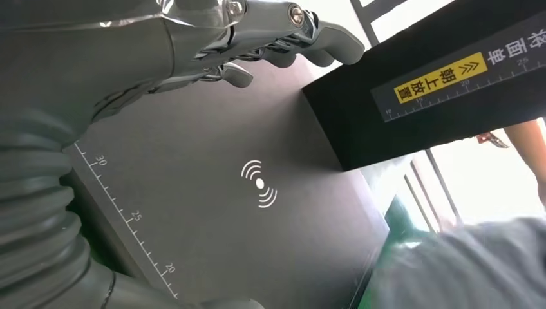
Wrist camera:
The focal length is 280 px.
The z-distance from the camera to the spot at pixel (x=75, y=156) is 219 millimeters.
